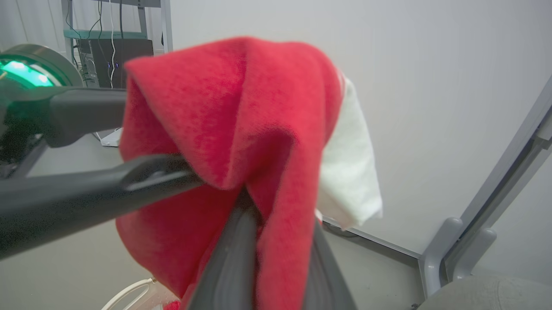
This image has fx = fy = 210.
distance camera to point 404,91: 48.0cm
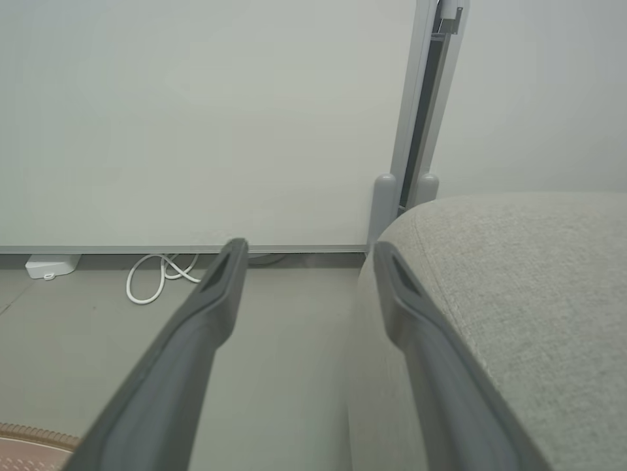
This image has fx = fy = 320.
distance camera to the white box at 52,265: 67.8cm
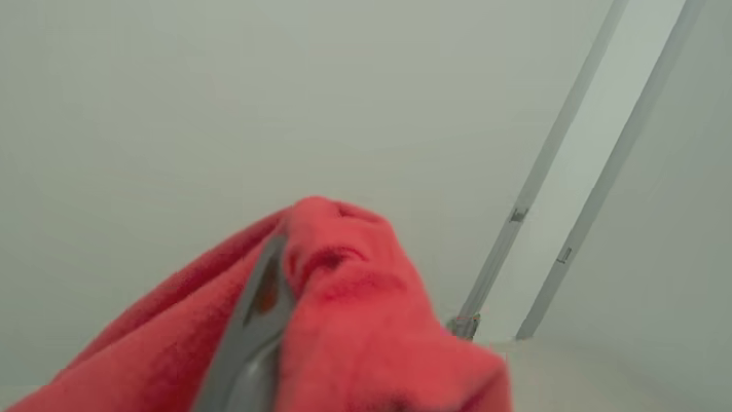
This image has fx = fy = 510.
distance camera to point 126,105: 54.8cm
